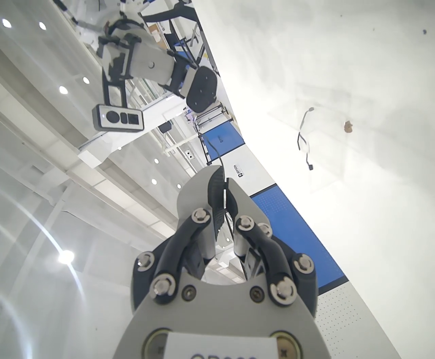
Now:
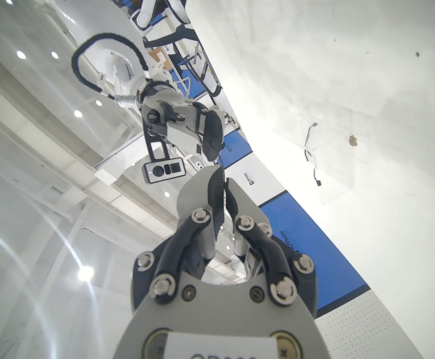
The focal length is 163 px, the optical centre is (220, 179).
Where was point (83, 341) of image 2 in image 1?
[62, 324]
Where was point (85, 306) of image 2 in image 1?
[65, 290]
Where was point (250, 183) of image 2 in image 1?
[239, 175]
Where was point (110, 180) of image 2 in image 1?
[94, 163]
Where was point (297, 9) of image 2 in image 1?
out of view
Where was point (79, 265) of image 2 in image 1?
[58, 250]
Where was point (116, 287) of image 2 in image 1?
[98, 272]
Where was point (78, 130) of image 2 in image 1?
[62, 107]
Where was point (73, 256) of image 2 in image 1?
[51, 241]
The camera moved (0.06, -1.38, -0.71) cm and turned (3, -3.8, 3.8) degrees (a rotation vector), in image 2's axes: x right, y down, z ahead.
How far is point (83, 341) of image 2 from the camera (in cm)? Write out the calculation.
Same point in image 1: (62, 324)
Lens distortion: too large to triangulate
Depth by eye: about 264.6 cm
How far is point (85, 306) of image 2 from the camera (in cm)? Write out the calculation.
Same point in image 1: (65, 290)
Lens distortion: too large to triangulate
Depth by eye: about 302.4 cm
